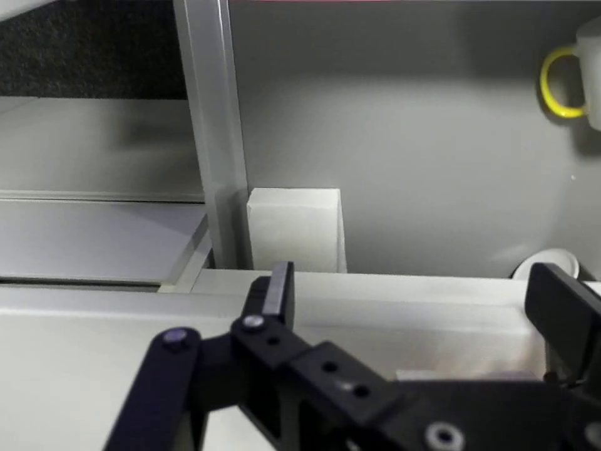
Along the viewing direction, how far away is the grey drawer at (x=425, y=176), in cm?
Approximately 51.7 centimetres.
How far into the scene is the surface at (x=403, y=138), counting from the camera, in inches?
The surface at (x=403, y=138) sits about 19.5 inches away.
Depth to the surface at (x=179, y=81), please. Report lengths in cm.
Close to 117.3 centimetres.
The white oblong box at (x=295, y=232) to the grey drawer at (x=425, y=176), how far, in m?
I'd say 0.174 metres.
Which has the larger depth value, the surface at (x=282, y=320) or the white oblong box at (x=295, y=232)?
The more distant is the white oblong box at (x=295, y=232).
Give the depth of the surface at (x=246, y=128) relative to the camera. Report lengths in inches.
Estimated at 20.1 inches.
